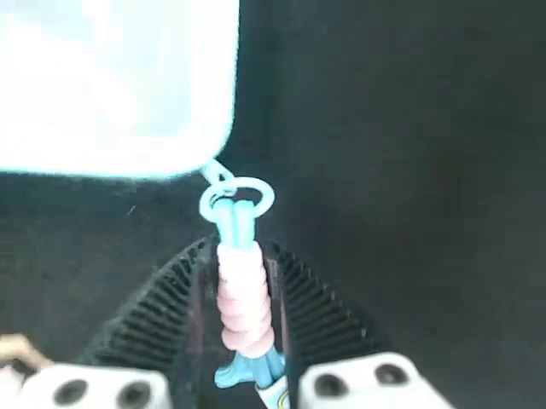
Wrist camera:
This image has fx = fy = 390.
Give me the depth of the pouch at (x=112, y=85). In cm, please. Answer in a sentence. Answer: The range from the camera to the pouch at (x=112, y=85) is 16.6 cm.
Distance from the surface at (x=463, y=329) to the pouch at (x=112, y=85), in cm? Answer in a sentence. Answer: distance from the pouch at (x=112, y=85) to the surface at (x=463, y=329) is roughly 23.2 cm
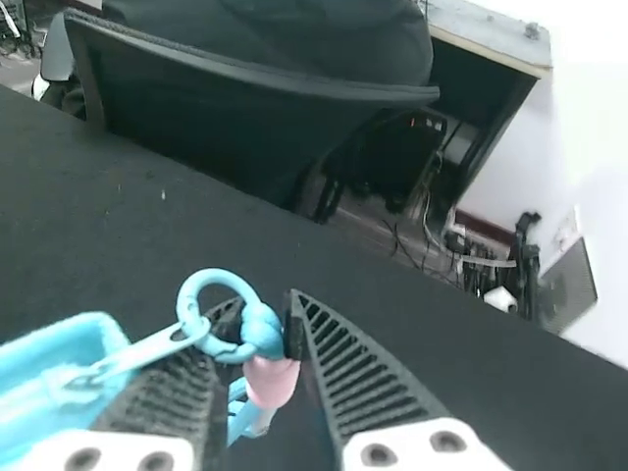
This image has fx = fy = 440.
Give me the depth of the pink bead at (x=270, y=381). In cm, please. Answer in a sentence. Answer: The range from the camera to the pink bead at (x=270, y=381) is 12.5 cm.
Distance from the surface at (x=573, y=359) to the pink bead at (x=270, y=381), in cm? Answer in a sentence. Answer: distance from the pink bead at (x=270, y=381) to the surface at (x=573, y=359) is roughly 34.7 cm
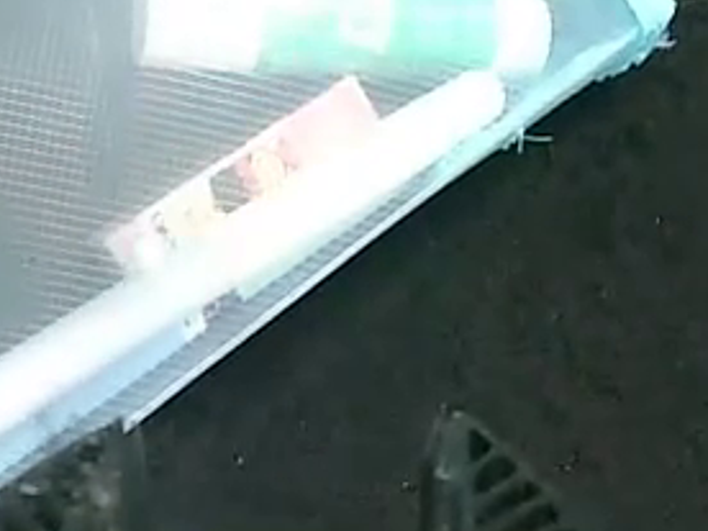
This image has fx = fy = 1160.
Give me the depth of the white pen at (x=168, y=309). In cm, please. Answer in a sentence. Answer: The range from the camera to the white pen at (x=168, y=309) is 22.4 cm.
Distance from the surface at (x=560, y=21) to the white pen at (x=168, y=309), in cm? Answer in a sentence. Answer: distance from the white pen at (x=168, y=309) to the surface at (x=560, y=21) is roughly 11.0 cm
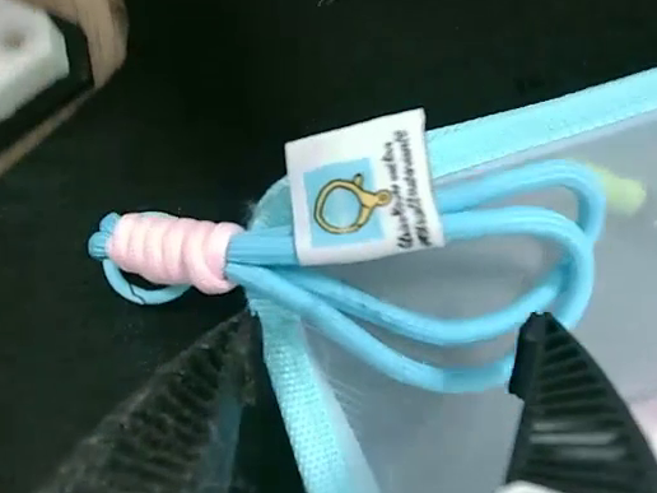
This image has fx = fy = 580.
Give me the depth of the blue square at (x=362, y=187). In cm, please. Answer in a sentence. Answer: The range from the camera to the blue square at (x=362, y=187) is 12.9 cm.
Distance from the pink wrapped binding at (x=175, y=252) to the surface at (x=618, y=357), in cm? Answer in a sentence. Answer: distance from the surface at (x=618, y=357) to the pink wrapped binding at (x=175, y=252) is roughly 13.8 cm
